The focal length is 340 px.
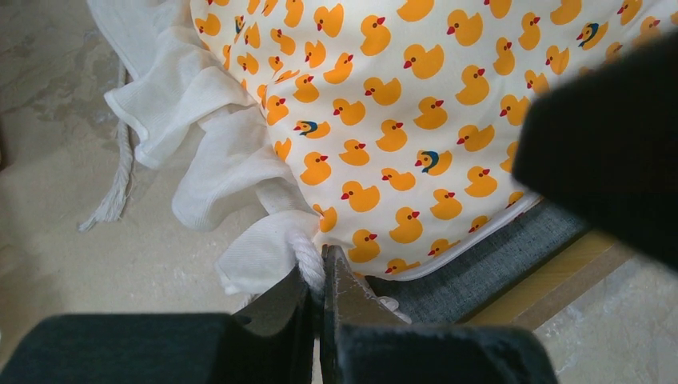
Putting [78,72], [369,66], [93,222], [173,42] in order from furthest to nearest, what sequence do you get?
[78,72] → [93,222] → [173,42] → [369,66]

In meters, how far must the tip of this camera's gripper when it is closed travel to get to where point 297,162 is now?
0.044

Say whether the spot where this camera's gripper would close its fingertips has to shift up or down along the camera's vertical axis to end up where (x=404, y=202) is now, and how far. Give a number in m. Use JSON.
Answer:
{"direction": "up", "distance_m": 0.021}

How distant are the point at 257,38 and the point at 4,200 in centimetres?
30.4

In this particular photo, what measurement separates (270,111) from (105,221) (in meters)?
0.222

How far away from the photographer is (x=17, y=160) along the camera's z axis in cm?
32.3

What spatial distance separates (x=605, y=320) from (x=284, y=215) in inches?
10.03

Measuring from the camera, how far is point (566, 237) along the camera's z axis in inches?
7.71

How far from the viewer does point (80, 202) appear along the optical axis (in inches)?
12.14

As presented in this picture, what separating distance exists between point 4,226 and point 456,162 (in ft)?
1.281

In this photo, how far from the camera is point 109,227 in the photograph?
301 millimetres

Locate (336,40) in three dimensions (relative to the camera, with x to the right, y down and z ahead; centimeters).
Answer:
(-0.4, -7.2, 15.9)

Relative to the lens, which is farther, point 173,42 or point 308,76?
point 173,42

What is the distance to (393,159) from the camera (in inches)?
6.68

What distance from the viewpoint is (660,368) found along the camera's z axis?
0.246 meters

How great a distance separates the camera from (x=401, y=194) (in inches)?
6.22

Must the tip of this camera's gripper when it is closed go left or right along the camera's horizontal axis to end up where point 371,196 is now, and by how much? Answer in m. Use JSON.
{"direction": "right", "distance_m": 0.020}

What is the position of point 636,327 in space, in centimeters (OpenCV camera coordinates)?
(21.8, 9.9, 25.3)

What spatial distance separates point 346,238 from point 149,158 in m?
0.137

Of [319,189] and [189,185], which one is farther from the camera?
[189,185]

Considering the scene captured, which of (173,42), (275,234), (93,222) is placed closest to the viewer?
(275,234)

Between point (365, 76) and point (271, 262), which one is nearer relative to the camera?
point (365, 76)

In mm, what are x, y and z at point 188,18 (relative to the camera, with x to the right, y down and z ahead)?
(-102, -115, 223)

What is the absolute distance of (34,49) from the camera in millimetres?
355

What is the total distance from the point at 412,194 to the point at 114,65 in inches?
13.70

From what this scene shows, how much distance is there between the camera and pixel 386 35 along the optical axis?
0.145m

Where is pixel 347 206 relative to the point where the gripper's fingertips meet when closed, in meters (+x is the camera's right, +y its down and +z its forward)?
(0.009, -0.019, 0.006)
